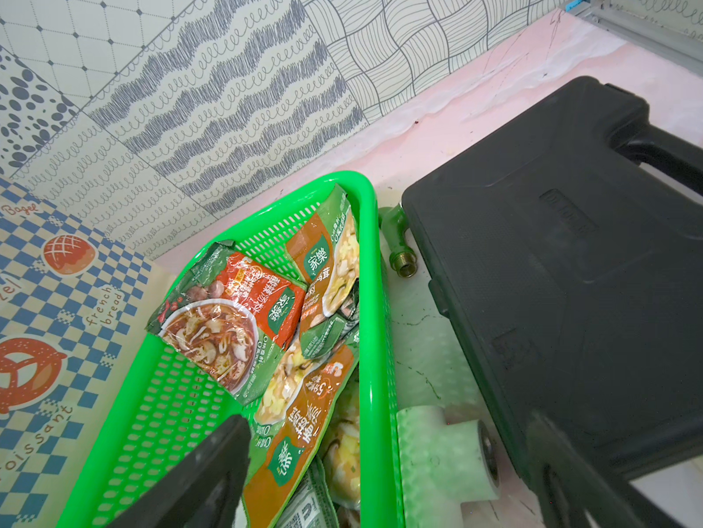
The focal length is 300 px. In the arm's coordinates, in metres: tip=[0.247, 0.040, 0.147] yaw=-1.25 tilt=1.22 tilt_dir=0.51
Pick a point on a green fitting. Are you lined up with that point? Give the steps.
Green fitting: at (392, 215)
Where the gripper would land, going straight down: (468, 470)
Error right in the picture ≈ -0.048 m
Error up in the picture ≈ 0.229 m
Picture right, in the arm's axes = (cos(yaw), sin(yaw)) = (cos(-1.25), sin(-1.25)) = (0.315, -0.949)
Picture up, in the arm's axes = (-sin(yaw), cos(yaw)) = (0.949, 0.315)
Move = error right × picture right + error up × picture up = -0.048 × (0.315, -0.949) + 0.229 × (0.949, 0.315) = (0.202, 0.118) m
Goal = tip + move = (0.247, 0.040) + (0.202, 0.118) = (0.449, 0.158) m
Length of the move = √(0.202² + 0.118²) = 0.234 m
Lined up (within 0.02 m)? 0.234 ≥ 0.02, so no
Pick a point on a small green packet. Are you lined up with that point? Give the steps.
Small green packet: at (310, 510)
Where the gripper would land, going straight down: (468, 470)
Error right in the picture ≈ -0.106 m
Error up in the picture ≈ -0.014 m
Picture right, in the arm's axes = (cos(yaw), sin(yaw)) = (cos(-1.25), sin(-1.25)) = (0.315, -0.949)
Picture up, in the arm's axes = (-sin(yaw), cos(yaw)) = (0.949, 0.315)
Move = error right × picture right + error up × picture up = -0.106 × (0.315, -0.949) + (-0.014) × (0.949, 0.315) = (-0.047, 0.096) m
Goal = tip + move = (0.247, 0.040) + (-0.047, 0.096) = (0.200, 0.136) m
Length of the move = √((-0.047)² + 0.096²) = 0.107 m
Lined up (within 0.02 m)? 0.107 ≥ 0.02, so no
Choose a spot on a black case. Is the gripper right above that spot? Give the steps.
Black case: at (623, 301)
Where the gripper would land, going straight down: (468, 470)
Error right in the picture ≈ 0.096 m
Error up in the picture ≈ 0.058 m
Picture right, in the arm's axes = (cos(yaw), sin(yaw)) = (cos(-1.25), sin(-1.25)) = (0.315, -0.949)
Picture up, in the arm's axes = (-sin(yaw), cos(yaw)) = (0.949, 0.315)
Move = error right × picture right + error up × picture up = 0.096 × (0.315, -0.949) + 0.058 × (0.949, 0.315) = (0.085, -0.073) m
Goal = tip + move = (0.247, 0.040) + (0.085, -0.073) = (0.332, -0.033) m
Length of the move = √(0.085² + (-0.073)²) = 0.112 m
Lined up (within 0.02 m)? 0.112 ≥ 0.02, so no
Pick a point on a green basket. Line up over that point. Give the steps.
Green basket: at (172, 405)
Where the gripper would land, going straight down: (468, 470)
Error right in the picture ≈ -0.270 m
Error up in the picture ≈ 0.060 m
Picture right, in the arm's axes = (cos(yaw), sin(yaw)) = (cos(-1.25), sin(-1.25)) = (0.315, -0.949)
Picture up, in the arm's axes = (-sin(yaw), cos(yaw)) = (0.949, 0.315)
Move = error right × picture right + error up × picture up = -0.270 × (0.315, -0.949) + 0.060 × (0.949, 0.315) = (-0.028, 0.275) m
Goal = tip + move = (0.247, 0.040) + (-0.028, 0.275) = (0.219, 0.315) m
Length of the move = √((-0.028)² + 0.275²) = 0.276 m
Lined up before the move (within 0.02 m)? 0.276 ≥ 0.02, so no
